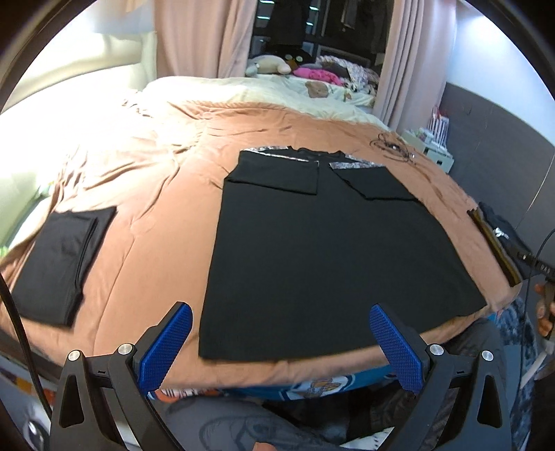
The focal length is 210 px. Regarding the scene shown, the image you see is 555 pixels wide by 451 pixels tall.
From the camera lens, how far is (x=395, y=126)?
1.508m

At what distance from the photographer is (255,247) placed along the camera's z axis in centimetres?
35.3

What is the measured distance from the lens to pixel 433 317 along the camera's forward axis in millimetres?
272

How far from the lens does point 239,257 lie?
335 millimetres

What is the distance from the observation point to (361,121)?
3.348 ft

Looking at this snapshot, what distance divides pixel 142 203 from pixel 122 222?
0.070m

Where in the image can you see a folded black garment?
(59, 257)

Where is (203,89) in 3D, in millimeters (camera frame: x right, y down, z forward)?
(-396, -798, 870)

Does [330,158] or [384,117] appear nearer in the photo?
[330,158]

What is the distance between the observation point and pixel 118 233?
33.6cm

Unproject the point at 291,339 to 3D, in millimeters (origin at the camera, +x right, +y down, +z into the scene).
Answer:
(16, 122, 246)

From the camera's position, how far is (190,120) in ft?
2.557

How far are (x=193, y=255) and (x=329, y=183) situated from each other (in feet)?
1.294

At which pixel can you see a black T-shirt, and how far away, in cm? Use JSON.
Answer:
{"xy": [323, 250], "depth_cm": 36.7}

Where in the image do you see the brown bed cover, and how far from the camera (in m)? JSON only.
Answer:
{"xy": [146, 194], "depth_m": 0.429}

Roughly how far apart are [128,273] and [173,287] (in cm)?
8.9

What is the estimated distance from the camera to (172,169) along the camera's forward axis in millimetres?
518

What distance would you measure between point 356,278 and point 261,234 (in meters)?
0.179

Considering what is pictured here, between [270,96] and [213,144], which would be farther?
[270,96]

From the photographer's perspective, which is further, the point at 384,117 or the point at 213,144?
the point at 384,117
